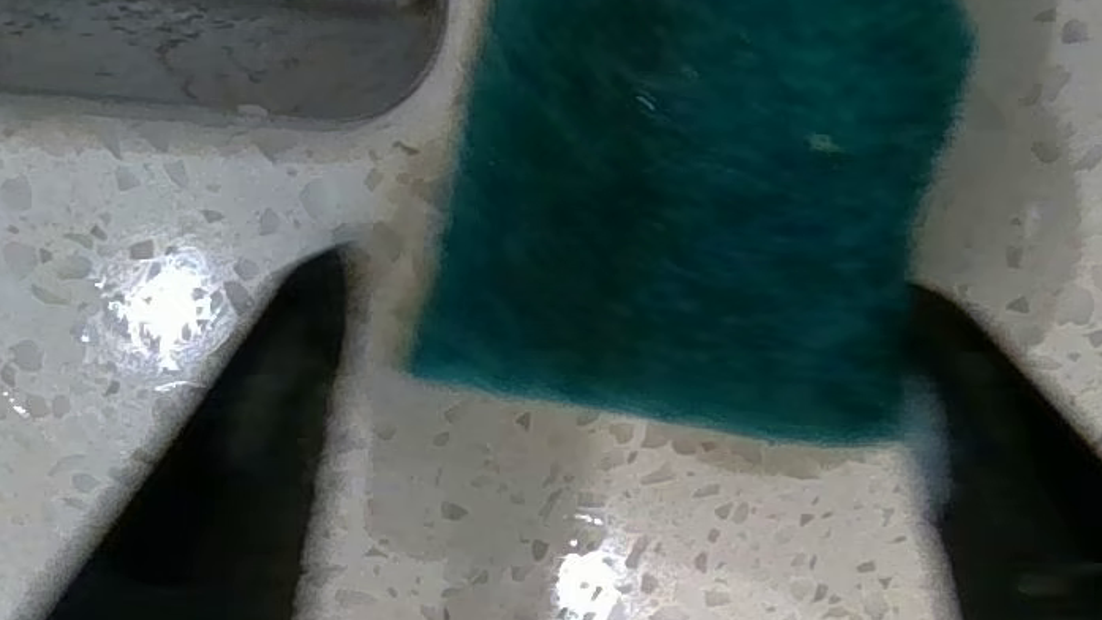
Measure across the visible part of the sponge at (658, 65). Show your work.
Physical span ≈ 5.0 cm
Opposite edges: (484, 34), (952, 118)
Span in pixels = √((952 - 484)² + (118 - 34)²) = 475 px
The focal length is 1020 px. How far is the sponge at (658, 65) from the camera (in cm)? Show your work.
Depth = focal length · physical span / span in pixels = 1020 · 5.0 / 475 = 10.7 cm
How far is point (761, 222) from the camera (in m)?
0.108
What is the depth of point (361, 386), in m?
0.135
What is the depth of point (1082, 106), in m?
0.124
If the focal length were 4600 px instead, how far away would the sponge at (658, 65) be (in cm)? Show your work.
Depth = focal length · physical span / span in pixels = 4600 · 5.0 / 475 = 48.4 cm
